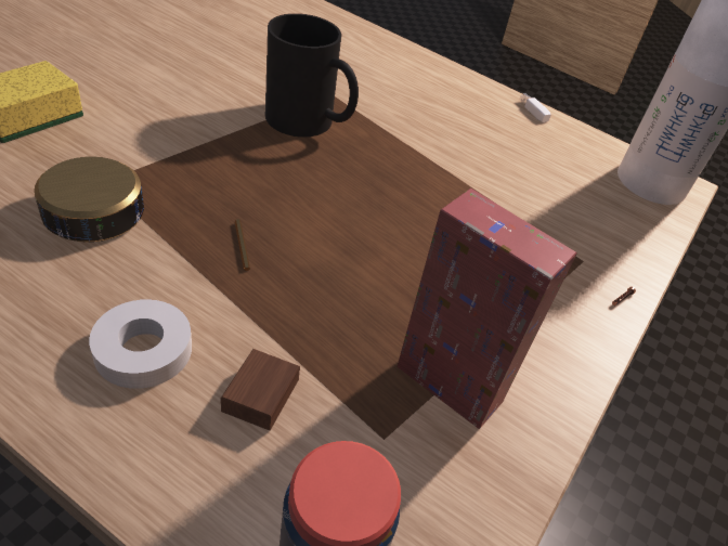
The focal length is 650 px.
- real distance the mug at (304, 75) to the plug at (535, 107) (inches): 13
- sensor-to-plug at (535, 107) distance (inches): 33
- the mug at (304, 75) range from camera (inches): 27
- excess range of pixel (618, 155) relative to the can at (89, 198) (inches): 9
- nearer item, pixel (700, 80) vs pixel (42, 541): pixel (700, 80)
